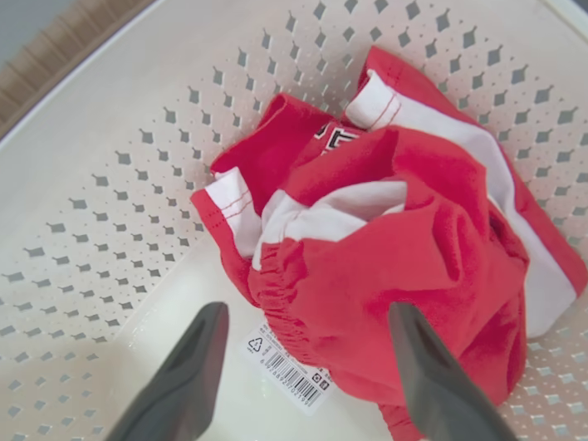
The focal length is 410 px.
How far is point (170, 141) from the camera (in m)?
0.18
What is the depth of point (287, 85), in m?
0.19
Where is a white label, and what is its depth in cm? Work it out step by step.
Position in the image: (305, 383)
Edges: (251, 332), (324, 400)
Size in pixels = √((324 − 251)² + (400 − 332)²) = 100 px
Physical size ≈ 5.8 cm
Distance from the camera = focal length × physical size ÷ size in pixels = 410 × 5.8 ÷ 100 = 23.8 cm
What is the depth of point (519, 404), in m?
0.18
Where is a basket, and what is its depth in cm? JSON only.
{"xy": [21, 277], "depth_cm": 16.8}
